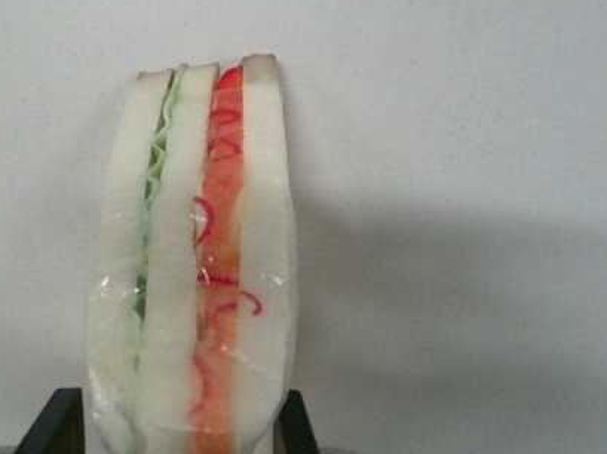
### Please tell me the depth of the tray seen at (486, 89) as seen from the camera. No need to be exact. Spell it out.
eighteen centimetres

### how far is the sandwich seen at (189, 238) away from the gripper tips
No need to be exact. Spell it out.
five centimetres

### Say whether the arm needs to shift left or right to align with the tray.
right

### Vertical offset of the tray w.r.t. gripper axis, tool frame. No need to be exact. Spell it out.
nine centimetres up

